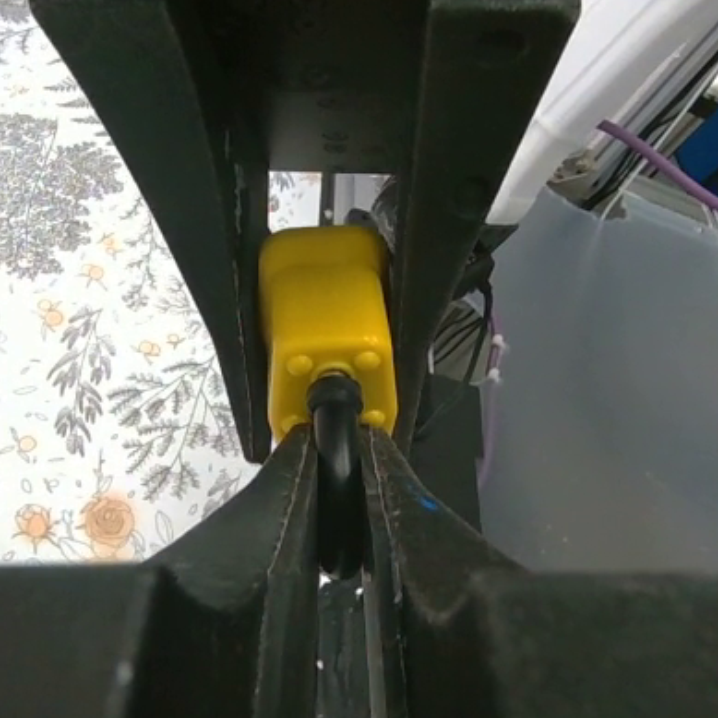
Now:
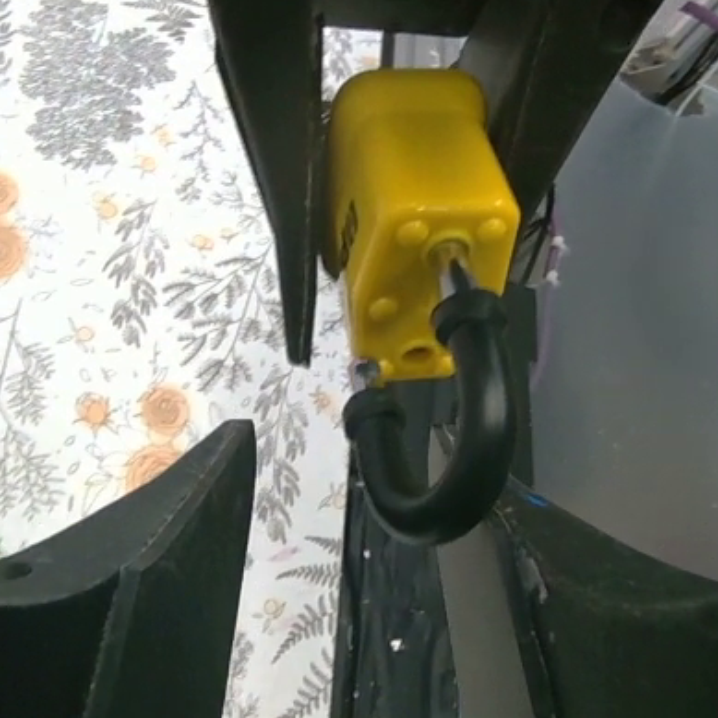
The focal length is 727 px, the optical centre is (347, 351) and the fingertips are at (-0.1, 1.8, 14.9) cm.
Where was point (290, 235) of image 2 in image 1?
[229, 359]
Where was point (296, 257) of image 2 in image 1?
[235, 377]
